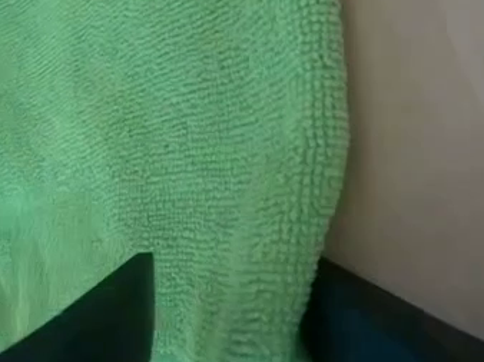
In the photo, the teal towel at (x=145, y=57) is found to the left of the gripper.
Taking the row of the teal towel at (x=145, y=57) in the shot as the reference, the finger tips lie below it.
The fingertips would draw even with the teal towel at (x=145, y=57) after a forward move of 4 centimetres.
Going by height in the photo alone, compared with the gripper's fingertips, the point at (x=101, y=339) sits lower.
